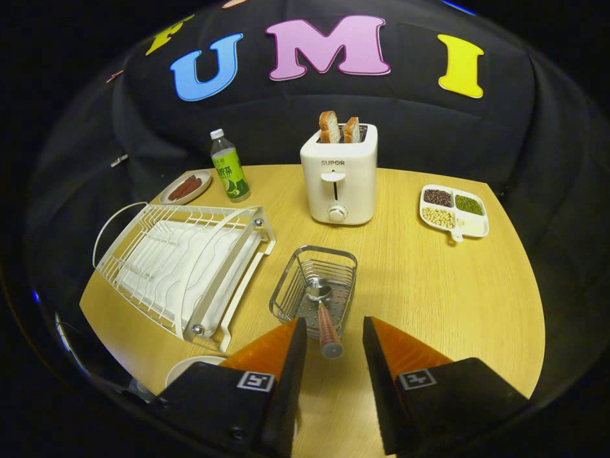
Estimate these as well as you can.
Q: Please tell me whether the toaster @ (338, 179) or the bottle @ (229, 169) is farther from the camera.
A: the bottle
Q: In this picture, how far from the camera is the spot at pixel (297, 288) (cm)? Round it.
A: around 27 cm
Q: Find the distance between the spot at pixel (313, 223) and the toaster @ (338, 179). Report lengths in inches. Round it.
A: around 5 in
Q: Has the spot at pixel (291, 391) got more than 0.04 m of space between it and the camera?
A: yes
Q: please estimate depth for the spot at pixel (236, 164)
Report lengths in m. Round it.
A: around 0.44 m
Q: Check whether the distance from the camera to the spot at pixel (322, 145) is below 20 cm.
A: no
